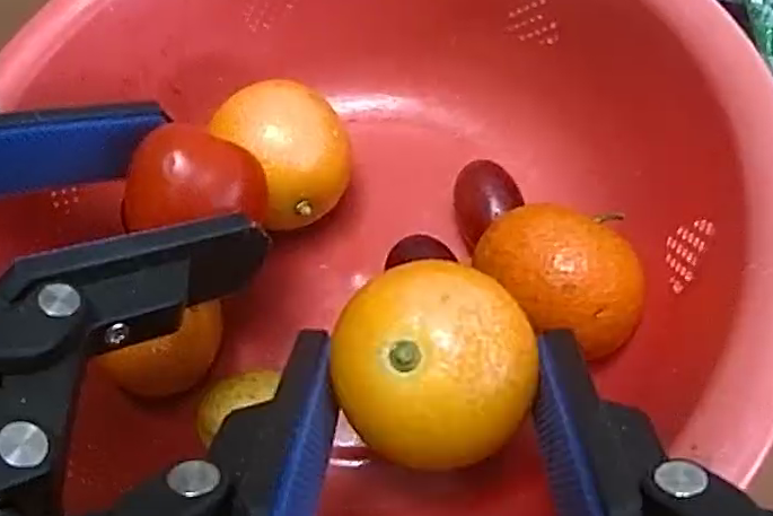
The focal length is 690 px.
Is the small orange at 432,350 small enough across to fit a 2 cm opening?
nope
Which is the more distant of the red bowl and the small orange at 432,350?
the red bowl
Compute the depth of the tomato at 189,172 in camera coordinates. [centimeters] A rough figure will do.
approx. 14 cm
